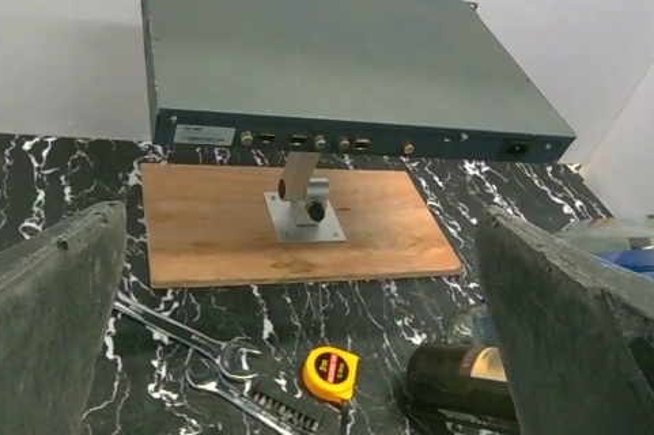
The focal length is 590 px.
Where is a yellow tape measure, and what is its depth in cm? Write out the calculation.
Pixel: (332, 364)
Endpoints: (324, 400), (334, 348)
Apparent size = √((334 − 324)² + (400 − 348)²) = 53 px
Real size ≈ 5.6 cm
Distance = focal length × real size ÷ apparent size = 590 × 5.6 ÷ 53 = 62.3 cm
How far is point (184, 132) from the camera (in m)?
0.49
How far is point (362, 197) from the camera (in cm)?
92.3
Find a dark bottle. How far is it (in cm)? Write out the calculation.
Pixel: (456, 373)
Endpoints: (458, 421), (471, 346)
Apparent size = √((471 − 458)² + (421 − 346)²) = 76 px
Real size ≈ 7.6 cm
Distance = focal length × real size ÷ apparent size = 590 × 7.6 ÷ 76 = 59.0 cm
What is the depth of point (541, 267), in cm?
10.9
